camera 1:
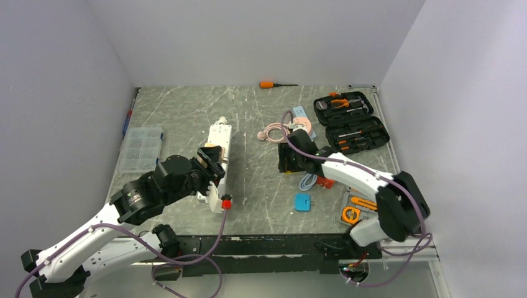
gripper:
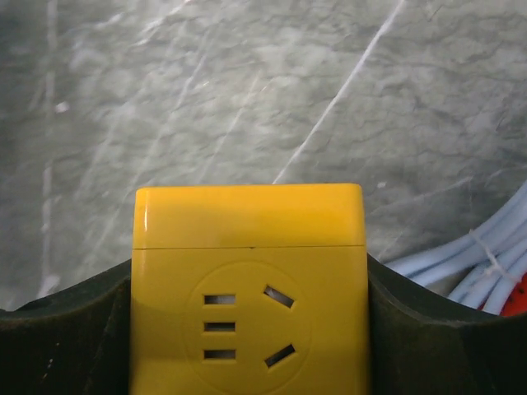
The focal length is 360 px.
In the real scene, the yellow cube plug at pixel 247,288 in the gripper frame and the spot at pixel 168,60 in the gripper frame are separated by 16.5 centimetres, point to point.
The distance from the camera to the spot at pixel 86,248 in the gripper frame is 24.9 centimetres.
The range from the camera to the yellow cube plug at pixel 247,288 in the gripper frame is 8.8 centimetres.
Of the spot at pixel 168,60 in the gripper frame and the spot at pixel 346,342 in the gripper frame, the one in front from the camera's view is the spot at pixel 346,342 in the gripper frame.
